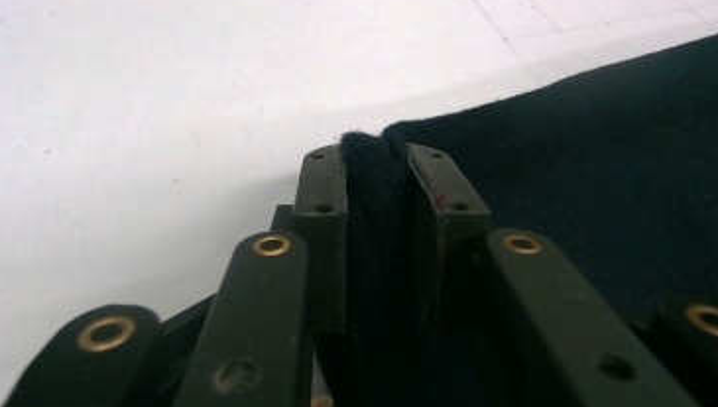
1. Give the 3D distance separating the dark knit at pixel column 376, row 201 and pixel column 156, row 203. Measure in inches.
2.2 inches.
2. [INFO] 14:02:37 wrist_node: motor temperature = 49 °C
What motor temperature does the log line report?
The log reports a motor temperature of 49 °C.
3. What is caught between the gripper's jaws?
A fold of dark fabric
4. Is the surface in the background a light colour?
Yes, it's whitish
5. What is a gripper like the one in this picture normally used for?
It is used to grasp, hold and move objects.
